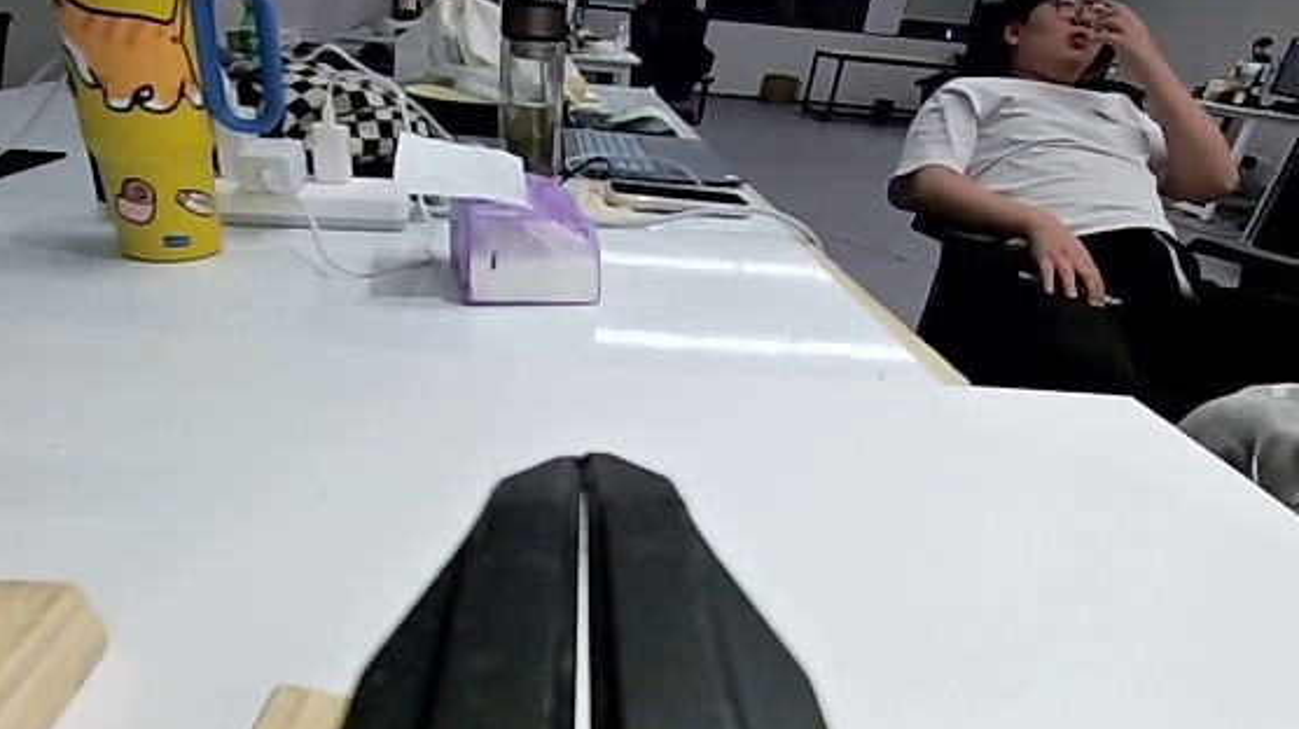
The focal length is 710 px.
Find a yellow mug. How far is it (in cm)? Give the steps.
Pixel: (134, 10)
Endpoints: (76, 95), (278, 48)
Size in the image = sqrt((278 - 76)^2 + (95 - 48)^2) = 207 px
Real size ≈ 12.9 cm
Depth = focal length * real size / size in the image = 710 * 12.9 / 207 = 44.2 cm
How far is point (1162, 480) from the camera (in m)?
0.34
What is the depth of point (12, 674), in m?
0.17
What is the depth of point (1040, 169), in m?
1.26
